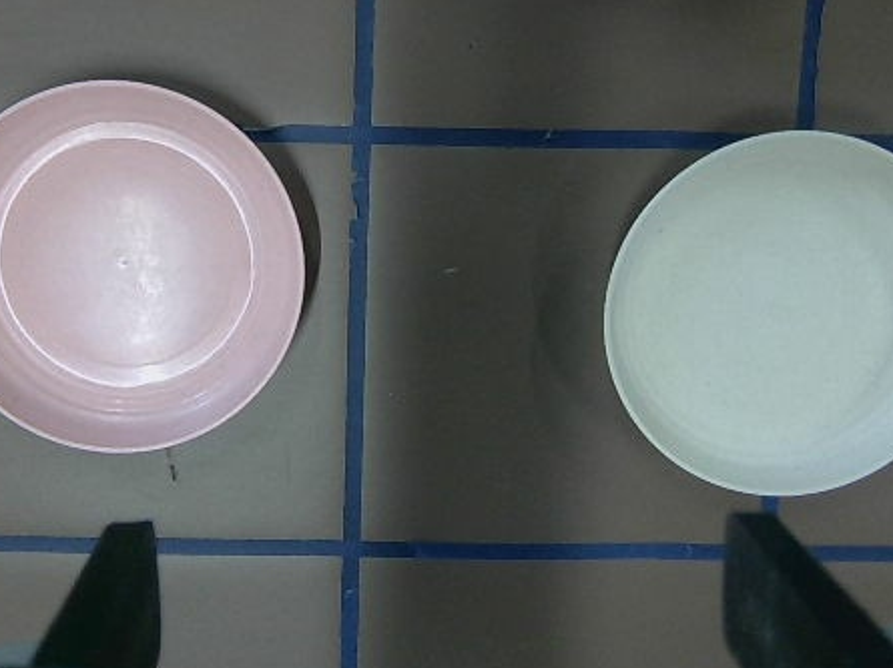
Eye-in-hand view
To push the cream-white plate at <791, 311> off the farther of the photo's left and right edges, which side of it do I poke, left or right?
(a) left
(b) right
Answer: (b) right
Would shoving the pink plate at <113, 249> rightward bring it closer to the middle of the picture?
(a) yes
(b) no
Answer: (a) yes
